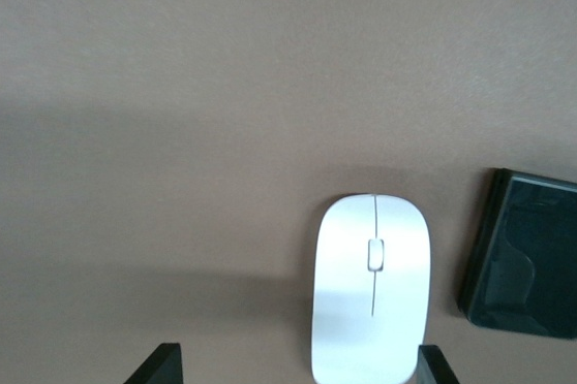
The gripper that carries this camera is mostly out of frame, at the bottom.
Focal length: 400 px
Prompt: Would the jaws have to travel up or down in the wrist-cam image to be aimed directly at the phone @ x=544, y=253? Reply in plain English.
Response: In this camera frame, the fingers aim at the phone @ x=544, y=253 once they move up.

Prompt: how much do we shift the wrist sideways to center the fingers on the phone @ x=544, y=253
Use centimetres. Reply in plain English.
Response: To be in line with the phone @ x=544, y=253, the fingertips should slide 12.2 centimetres to the right.

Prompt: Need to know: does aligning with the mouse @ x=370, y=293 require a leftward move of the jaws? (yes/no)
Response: No

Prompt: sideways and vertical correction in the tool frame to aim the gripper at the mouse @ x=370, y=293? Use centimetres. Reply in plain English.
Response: In the gripper frame, pointing the fingers straight at the mouse @ x=370, y=293 calls for a shift of 3.2 centimetres to the right and 2.4 centimetres up.

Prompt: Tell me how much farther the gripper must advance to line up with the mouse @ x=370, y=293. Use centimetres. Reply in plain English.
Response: Along the tool axis, the mouse @ x=370, y=293 sits beyond the tool tip by 2.9 centimetres.

